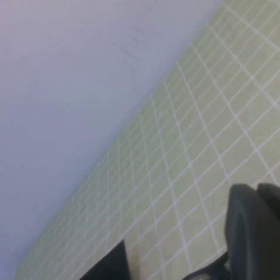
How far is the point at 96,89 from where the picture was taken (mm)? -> Somewhere near 766 millimeters.
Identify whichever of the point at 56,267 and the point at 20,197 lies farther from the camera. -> The point at 20,197 lies farther out.
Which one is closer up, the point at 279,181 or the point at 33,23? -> The nearer one is the point at 279,181.
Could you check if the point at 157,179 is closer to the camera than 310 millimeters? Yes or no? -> No.
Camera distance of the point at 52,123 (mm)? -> Close to 807 millimeters.
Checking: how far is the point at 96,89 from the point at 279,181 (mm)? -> I get 487 millimeters.
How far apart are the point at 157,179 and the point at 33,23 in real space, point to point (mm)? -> Around 380 millimeters.
